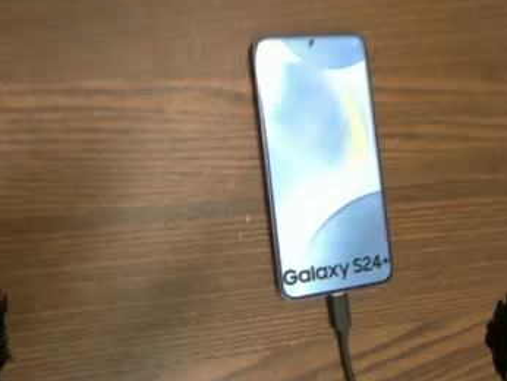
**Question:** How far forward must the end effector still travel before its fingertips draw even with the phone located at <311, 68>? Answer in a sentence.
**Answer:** Moving straight along its axis, the tool tip reaches the level of the phone located at <311, 68> after 21.7 centimetres.

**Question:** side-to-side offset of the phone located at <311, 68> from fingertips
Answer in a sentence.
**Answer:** The lateral offset of the phone located at <311, 68> from the gripper fingertips is 4.7 centimetres right.

